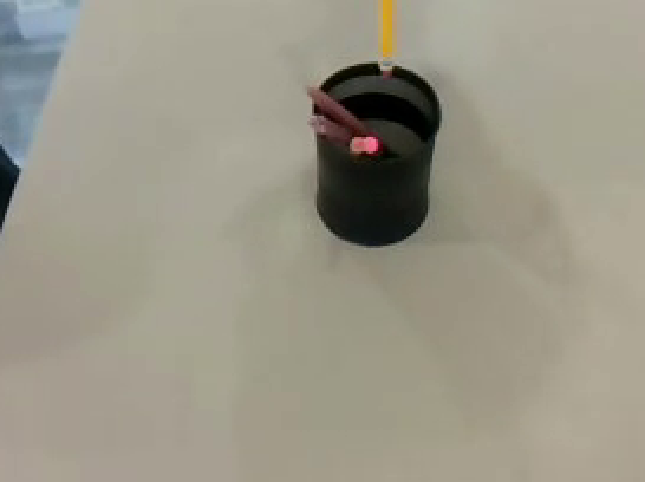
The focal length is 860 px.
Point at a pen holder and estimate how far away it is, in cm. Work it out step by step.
Position in the image: (372, 197)
Endpoints: (368, 245), (384, 73)
Span in the image = sqrt((384 - 368)^2 + (245 - 73)^2) = 173 px
Actual span: about 11.8 cm
Depth = focal length * actual span / span in the image = 860 * 11.8 / 173 = 58.7 cm
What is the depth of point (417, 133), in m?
0.56
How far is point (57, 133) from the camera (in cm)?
66.7
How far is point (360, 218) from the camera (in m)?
0.57
